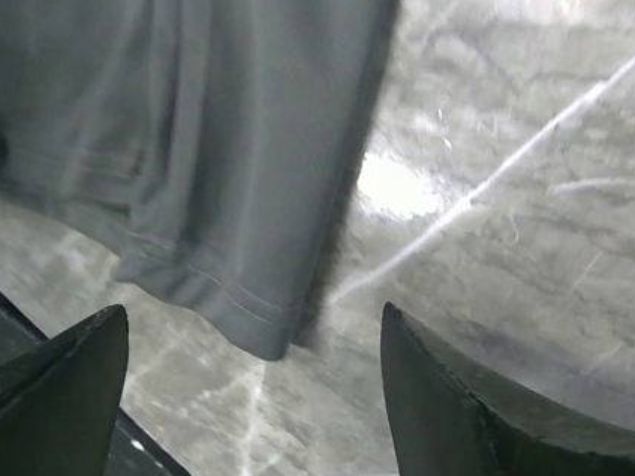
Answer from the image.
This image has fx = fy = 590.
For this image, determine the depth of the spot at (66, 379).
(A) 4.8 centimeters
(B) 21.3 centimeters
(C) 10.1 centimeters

C

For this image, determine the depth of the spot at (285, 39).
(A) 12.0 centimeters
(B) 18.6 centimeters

B

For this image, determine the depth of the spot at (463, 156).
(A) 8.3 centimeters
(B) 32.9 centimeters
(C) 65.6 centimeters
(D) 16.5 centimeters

D

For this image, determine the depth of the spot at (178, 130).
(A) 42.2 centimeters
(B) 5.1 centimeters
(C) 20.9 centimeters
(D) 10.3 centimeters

C

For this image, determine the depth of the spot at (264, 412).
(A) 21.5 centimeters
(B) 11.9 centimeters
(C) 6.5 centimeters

A

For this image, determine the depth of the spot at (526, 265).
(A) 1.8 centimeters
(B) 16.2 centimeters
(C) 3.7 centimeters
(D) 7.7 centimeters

B

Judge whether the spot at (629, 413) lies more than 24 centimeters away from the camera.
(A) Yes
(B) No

B

